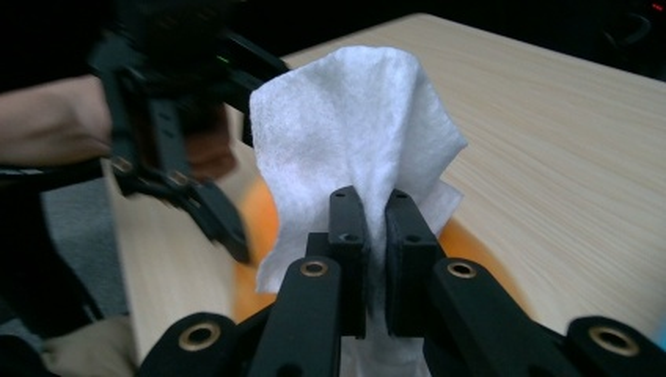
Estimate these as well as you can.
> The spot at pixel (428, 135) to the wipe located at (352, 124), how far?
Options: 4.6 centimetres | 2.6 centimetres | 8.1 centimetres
2.6 centimetres
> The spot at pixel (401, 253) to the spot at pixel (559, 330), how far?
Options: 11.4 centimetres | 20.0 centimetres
20.0 centimetres
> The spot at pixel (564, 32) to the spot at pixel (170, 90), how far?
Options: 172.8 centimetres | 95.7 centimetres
172.8 centimetres
